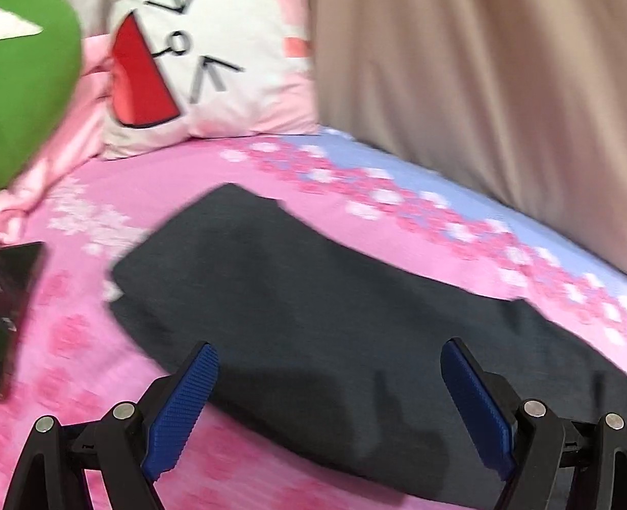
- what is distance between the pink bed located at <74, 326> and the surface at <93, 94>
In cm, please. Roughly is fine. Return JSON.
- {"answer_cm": 38}
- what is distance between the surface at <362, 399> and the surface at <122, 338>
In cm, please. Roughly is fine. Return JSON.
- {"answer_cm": 17}
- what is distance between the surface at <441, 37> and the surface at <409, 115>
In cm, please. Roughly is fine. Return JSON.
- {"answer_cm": 15}
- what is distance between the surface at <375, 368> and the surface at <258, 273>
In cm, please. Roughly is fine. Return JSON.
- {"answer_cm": 10}
